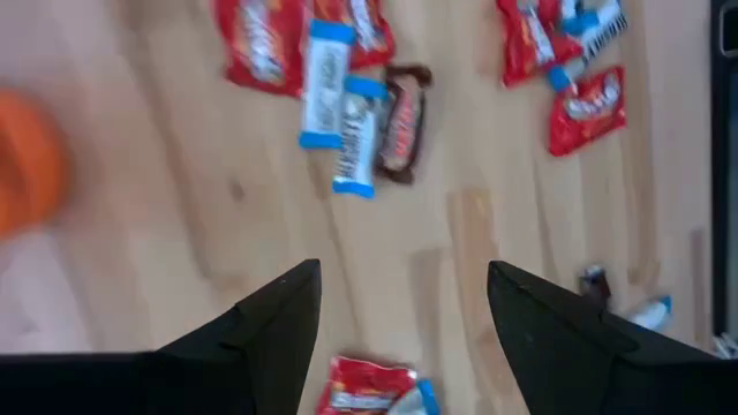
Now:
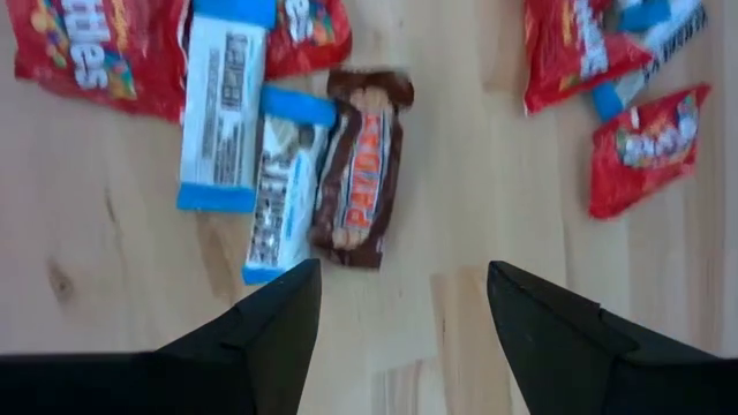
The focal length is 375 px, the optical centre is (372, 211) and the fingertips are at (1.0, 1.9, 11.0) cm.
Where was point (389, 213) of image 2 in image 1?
[418, 148]
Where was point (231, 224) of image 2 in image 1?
[326, 154]
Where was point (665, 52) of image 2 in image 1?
[597, 45]
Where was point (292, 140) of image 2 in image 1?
[362, 106]
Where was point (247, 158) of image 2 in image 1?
[337, 117]
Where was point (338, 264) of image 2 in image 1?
[389, 180]
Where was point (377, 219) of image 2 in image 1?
[411, 153]
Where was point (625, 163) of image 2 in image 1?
[571, 118]
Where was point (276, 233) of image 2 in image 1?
[354, 160]
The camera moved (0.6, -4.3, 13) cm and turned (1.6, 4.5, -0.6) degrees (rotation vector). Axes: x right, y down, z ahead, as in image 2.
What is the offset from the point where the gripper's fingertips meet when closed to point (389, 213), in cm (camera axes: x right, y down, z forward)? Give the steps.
Match in image 1: (418, 148)
Lens distortion: small
Without the rotation = (418, 148) rotated by (-1.6, -4.5, 0.6) degrees = (389, 159)
Shift in y = 159 − 213 = -54 px
Pixels from centre = 159 − 211 = -52 px
Depth = (focal length × move down − pixels from centre × move ahead) / shift = (375 × (-4.3) − (-52) × 13) / (-54) = (-1612.5 − (-676)) / (-54) = -936.5 / (-54) = 17.3 cm
Right of the camera = (x − centre x) × depth / focal length = (389 − 372) × 17.3 / 375 = 0.8 cm
Down from the camera = (y − centre y) × depth / focal length = (213 − 211) × 17.3 / 375 = 0.1 cm
From the fingertips = (right, down, depth) − fingertips = (0.8, 0.1, 17.3) − (1.0, 1.9, 11.0) = (-0.2, -1.8, 6.3) cm
Between the fingers? no
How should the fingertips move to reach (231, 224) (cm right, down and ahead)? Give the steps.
Match in image 1: (326, 154)
Lens distortion: small
Without the rotation = (326, 154) rotated by (-1.6, -4.5, 0.6) degrees = (297, 163)
Shift in x = 297 − 231 = 66 px
Pixels from centre = 297 − 372 = -75 px
Depth = (focal length × move right − pixels from centre × move ahead) / shift = (375 × 0.6 − (-75) × 13) / 66 = (225 − (-975)) / 66 = 1200 / 66 = 18.2 cm
Right of the camera = (x − centre x) × depth / focal length = (231 − 372) × 18.2 / 375 = -6.8 cm
Down from the camera = (y − centre y) × depth / focal length = (224 − 211) × 18.2 / 375 = 0.6 cm
From the fingertips = (right, down, depth) − fingertips = (-6.8, 0.6, 18.2) − (1.0, 1.9, 11.0) = (-7.8, -1.3, 7.2) cm
Between the fingers? no
